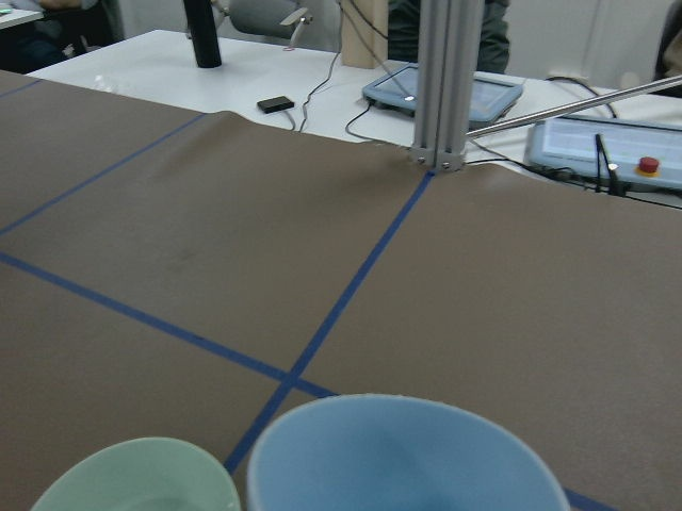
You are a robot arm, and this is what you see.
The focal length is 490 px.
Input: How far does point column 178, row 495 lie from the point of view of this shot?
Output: 303 millimeters or so.
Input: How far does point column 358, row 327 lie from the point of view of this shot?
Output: 433 millimeters or so.
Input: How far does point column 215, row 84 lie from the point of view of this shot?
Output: 1202 millimeters or so.
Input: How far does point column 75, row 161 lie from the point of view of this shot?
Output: 693 millimeters or so.
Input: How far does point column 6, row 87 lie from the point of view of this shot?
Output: 936 millimeters or so.
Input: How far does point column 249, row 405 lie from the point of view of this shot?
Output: 371 millimeters or so.
